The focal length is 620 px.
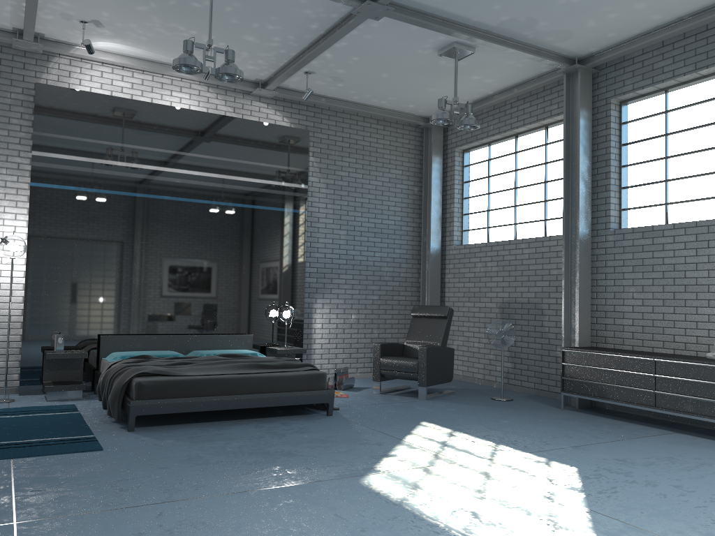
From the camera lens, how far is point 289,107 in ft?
28.5

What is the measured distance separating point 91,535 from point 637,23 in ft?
21.2

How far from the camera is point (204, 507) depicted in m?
3.35

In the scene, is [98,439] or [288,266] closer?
[98,439]

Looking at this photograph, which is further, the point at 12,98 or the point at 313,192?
the point at 313,192

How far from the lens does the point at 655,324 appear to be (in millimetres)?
6445

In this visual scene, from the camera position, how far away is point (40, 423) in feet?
17.5

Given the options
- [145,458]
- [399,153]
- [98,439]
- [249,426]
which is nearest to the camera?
[145,458]

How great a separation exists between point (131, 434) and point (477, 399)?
4.00 metres

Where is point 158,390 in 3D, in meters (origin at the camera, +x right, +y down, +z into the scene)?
(-1.69, 1.04, 5.28)

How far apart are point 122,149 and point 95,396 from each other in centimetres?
290

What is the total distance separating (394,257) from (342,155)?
1739 mm

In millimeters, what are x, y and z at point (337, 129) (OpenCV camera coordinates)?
(-291, -2025, 9045)

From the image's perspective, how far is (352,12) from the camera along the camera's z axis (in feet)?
19.3

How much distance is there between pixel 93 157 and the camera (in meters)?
7.25

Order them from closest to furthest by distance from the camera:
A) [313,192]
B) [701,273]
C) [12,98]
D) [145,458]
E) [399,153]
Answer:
[145,458] → [701,273] → [12,98] → [313,192] → [399,153]

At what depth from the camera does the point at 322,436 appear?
5149mm

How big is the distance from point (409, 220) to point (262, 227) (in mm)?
2500

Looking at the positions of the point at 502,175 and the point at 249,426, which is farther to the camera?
the point at 502,175

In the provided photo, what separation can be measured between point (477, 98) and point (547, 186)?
1630 millimetres

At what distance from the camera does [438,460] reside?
14.6ft

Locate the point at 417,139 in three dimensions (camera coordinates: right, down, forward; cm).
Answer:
(94, -203, 975)

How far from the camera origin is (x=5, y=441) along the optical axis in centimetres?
464
